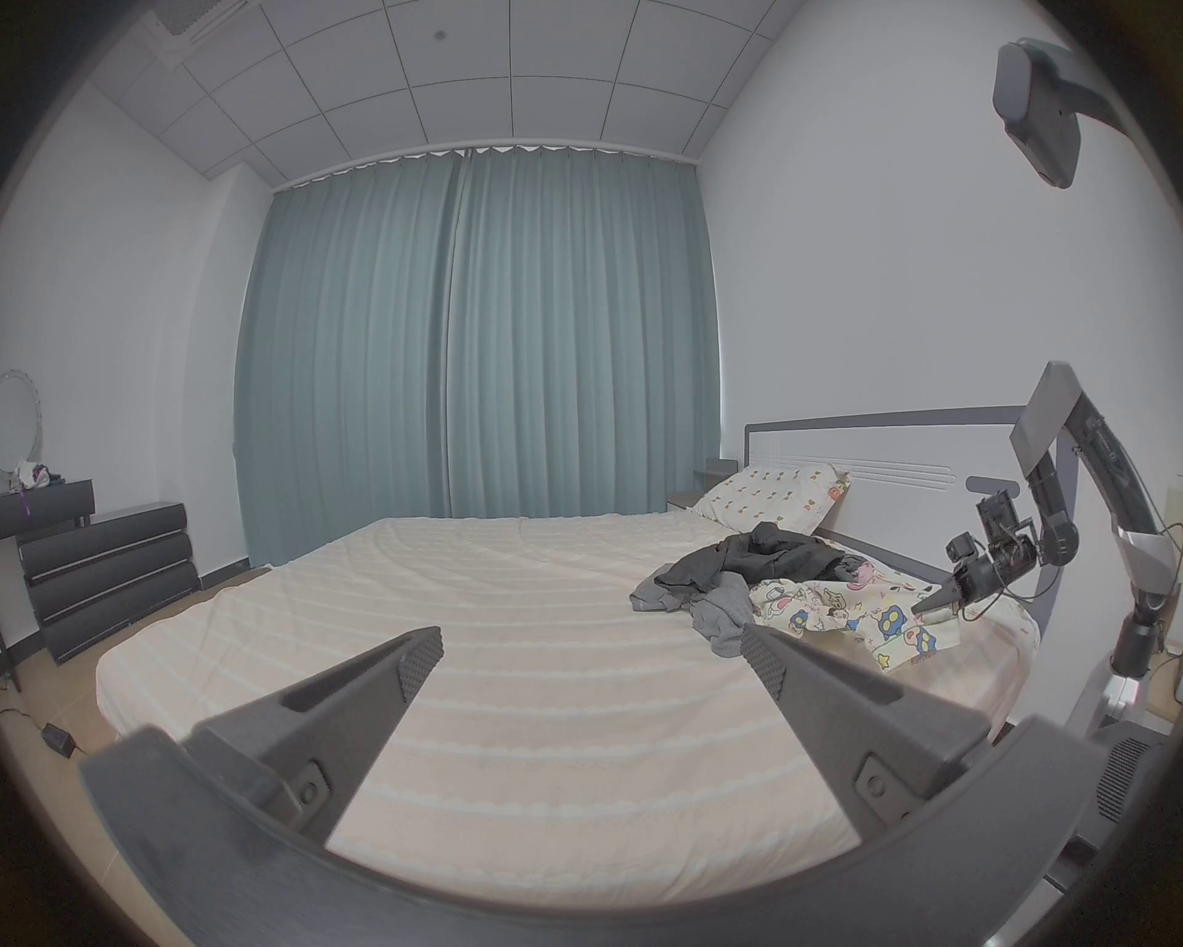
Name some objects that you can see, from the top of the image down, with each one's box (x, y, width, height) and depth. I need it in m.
teal curtain: [445, 148, 275, 369], 1.833 m
white patterned pillow: [693, 464, 157, 71], 1.007 m
dark gray clothing: [652, 522, 209, 76], 0.729 m

